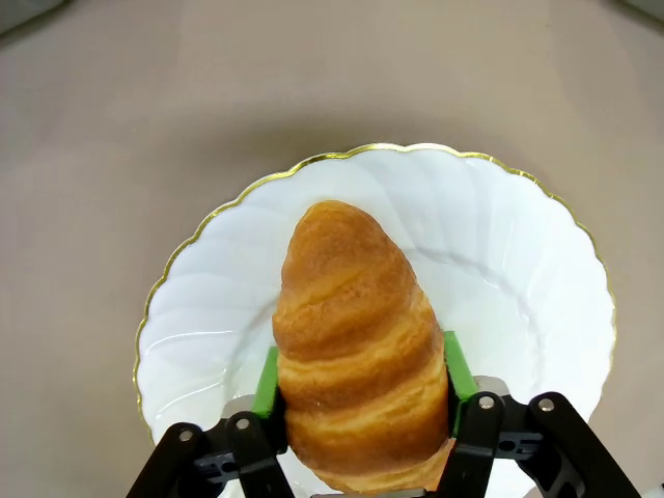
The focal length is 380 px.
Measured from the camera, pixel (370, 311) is 108 mm away.
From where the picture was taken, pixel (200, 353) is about 139 mm away.
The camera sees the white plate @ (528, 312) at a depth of 142 mm.
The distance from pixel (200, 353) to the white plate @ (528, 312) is 135 mm.
